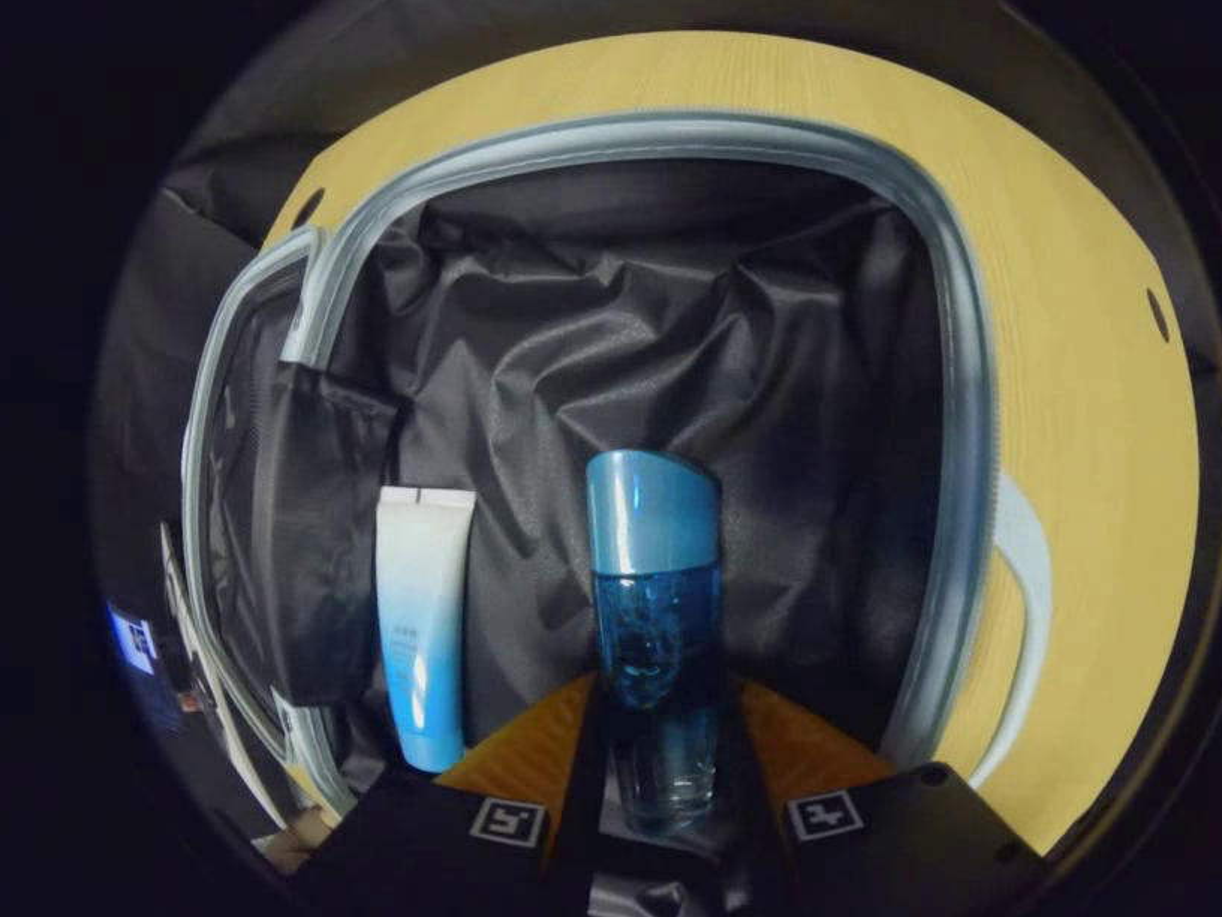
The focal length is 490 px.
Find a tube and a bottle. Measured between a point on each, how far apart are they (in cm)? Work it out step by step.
Tube: at (421, 513), depth ≈ 18.6 cm
Bottle: at (647, 490), depth ≈ 12.9 cm
Difference across the image ≈ 9.2 cm
Depth difference = 18.6 - 12.9 = 5.7 cm
Distance = √(difference across the image² + depth difference²) = √(9.2² + 5.7²) = 10.8 cm
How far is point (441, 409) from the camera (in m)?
0.19
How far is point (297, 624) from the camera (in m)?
0.17
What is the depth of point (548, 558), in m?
0.18
